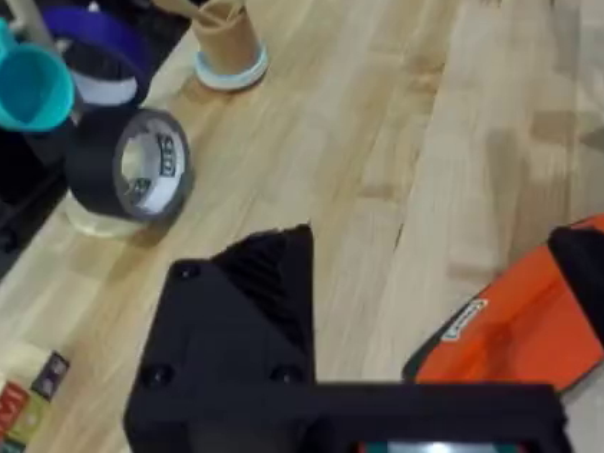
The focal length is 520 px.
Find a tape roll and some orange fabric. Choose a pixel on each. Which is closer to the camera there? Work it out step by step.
Tape roll: pixel (112, 185), depth: about 39.0 cm
Orange fabric: pixel (527, 340), depth: about 32.8 cm
Depths: 32.8 < 39.0
Closer: orange fabric
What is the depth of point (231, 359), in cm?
10.8
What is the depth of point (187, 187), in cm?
49.7
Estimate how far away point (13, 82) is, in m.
0.346
